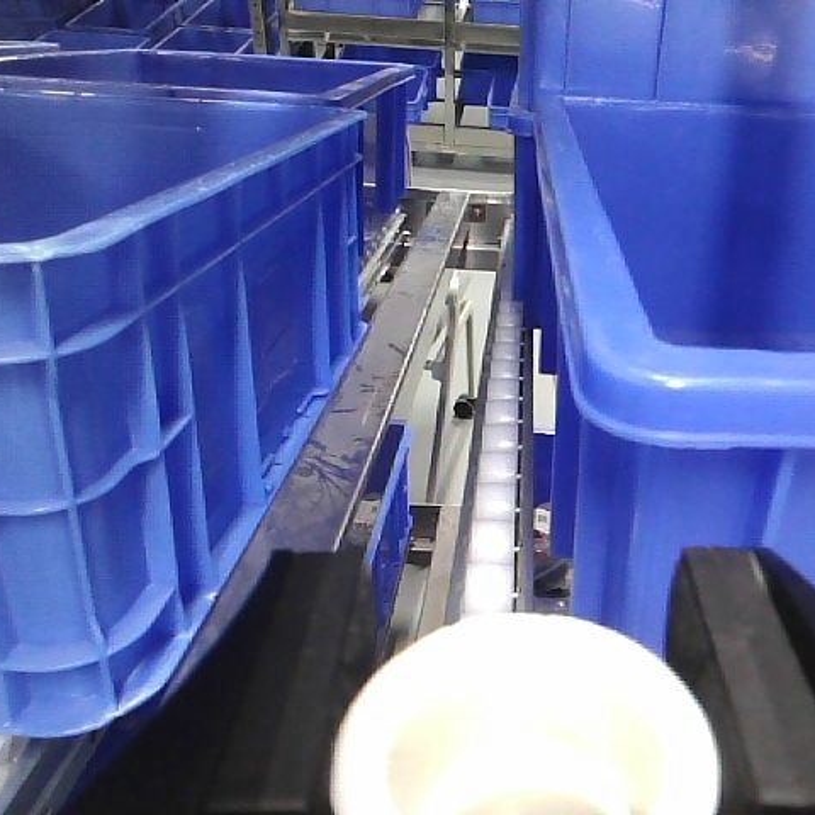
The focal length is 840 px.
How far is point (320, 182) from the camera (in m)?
0.47
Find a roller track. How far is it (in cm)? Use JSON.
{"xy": [501, 442], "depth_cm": 49.4}
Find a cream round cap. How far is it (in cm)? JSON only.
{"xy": [530, 724], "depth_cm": 8.7}
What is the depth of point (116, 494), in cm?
26.4
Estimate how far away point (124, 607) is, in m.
0.28
